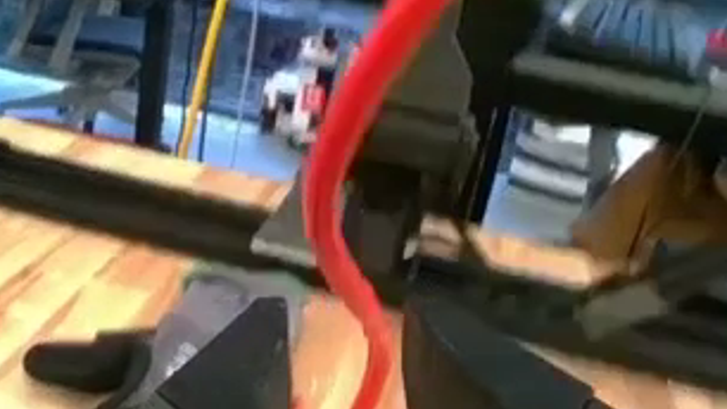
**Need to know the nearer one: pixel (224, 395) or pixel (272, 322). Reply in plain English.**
pixel (224, 395)

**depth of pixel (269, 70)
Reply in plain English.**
Close to 3304 mm.

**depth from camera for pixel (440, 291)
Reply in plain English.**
Maybe 542 mm.

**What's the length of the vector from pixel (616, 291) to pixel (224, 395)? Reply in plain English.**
482 mm or so.

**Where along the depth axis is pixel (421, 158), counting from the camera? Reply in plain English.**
About 488 mm from the camera.

